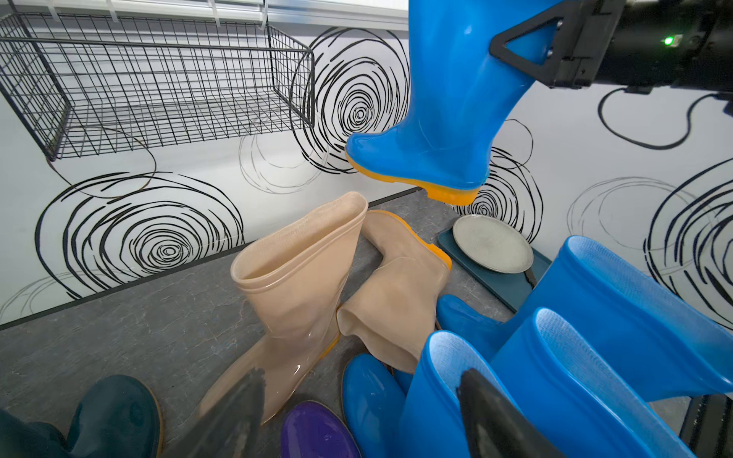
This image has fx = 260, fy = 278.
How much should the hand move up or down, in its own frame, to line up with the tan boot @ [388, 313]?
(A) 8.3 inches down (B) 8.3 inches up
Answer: A
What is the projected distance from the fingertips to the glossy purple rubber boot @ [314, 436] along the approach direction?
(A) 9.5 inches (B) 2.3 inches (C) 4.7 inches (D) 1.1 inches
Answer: C
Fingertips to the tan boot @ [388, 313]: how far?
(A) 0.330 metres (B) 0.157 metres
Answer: A
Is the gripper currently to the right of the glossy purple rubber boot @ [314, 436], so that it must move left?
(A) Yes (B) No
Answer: A
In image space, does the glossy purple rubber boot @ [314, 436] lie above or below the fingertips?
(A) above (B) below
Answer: B
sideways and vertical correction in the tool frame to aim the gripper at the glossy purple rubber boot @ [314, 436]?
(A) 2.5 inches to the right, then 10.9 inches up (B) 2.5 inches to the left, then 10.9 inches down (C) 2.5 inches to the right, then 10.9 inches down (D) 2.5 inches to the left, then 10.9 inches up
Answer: B
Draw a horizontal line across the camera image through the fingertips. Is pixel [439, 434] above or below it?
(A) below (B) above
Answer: A
